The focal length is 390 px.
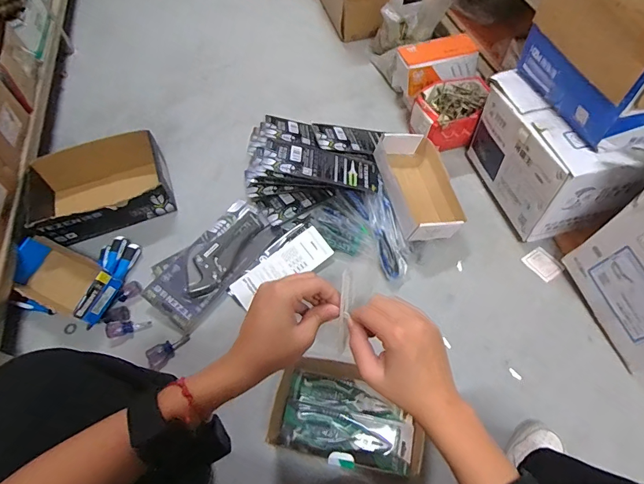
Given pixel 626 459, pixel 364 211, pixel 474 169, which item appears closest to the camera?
pixel 626 459

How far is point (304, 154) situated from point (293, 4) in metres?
0.85

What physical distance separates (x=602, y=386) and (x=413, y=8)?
1046mm

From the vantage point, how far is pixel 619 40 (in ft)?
1.99

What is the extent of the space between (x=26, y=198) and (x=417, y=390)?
37.00 inches

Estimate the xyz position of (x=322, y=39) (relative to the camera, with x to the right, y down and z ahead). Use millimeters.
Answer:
(3, -666, 1295)

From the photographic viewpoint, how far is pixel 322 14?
4.516 feet

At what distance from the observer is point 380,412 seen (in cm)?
69.2

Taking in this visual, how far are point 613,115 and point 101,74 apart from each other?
1.35m

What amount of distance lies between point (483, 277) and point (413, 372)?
609 millimetres

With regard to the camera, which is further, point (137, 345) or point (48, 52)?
point (48, 52)

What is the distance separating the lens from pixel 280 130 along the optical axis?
36.87 inches

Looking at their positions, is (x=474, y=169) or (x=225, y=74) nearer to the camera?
(x=474, y=169)

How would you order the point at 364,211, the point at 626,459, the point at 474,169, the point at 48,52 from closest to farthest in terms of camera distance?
the point at 626,459, the point at 364,211, the point at 474,169, the point at 48,52

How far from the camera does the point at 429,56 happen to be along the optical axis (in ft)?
3.25

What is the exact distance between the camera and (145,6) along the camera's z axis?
1384 millimetres

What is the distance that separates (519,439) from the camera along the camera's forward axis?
653 mm

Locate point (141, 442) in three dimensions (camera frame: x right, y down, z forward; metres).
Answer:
(-0.127, 0.141, 0.278)

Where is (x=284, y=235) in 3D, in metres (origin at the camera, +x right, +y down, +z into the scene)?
(-0.085, -0.015, 0.897)

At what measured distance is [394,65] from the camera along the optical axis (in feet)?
3.77

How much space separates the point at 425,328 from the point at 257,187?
0.68m

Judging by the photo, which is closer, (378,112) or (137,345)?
(137,345)

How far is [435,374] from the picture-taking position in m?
0.31
